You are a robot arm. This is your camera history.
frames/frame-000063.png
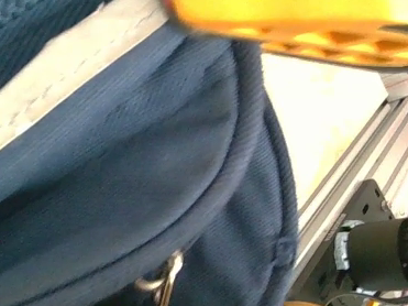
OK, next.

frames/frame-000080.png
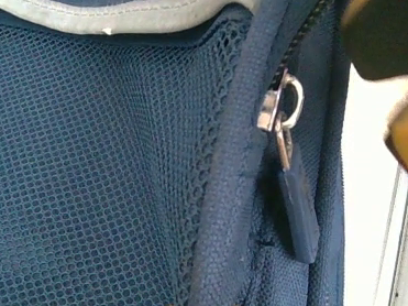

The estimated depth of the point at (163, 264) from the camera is 10.3 cm.
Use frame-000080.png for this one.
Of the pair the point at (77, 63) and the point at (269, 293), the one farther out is the point at (77, 63).
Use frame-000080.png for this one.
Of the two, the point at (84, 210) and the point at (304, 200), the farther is the point at (84, 210).
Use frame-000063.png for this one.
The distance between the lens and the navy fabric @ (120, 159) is 8.6 cm.
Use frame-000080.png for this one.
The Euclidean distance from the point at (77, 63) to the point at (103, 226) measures 4.9 cm.
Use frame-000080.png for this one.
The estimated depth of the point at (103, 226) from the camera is 10.9 cm.
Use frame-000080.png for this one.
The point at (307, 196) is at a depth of 9.0 cm.
